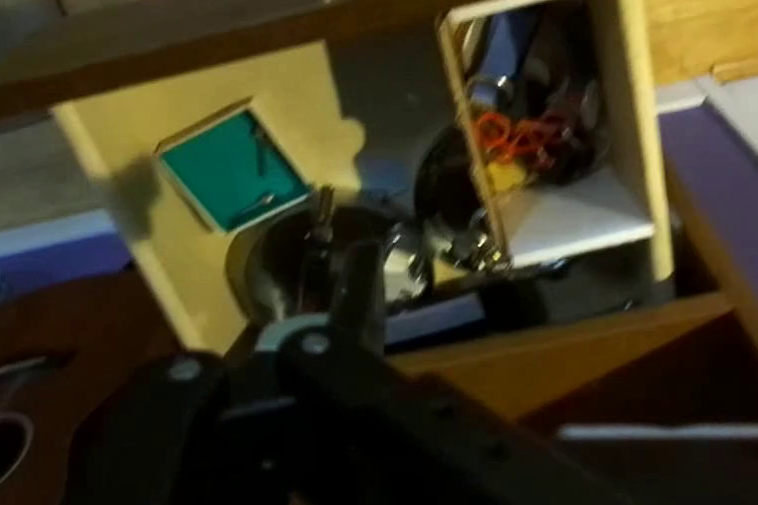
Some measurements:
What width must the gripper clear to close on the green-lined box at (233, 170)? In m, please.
About 0.067 m

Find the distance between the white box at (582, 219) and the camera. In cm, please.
About 40.4 cm

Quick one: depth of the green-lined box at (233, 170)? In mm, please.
About 460 mm

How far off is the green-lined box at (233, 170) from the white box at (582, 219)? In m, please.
About 0.218 m

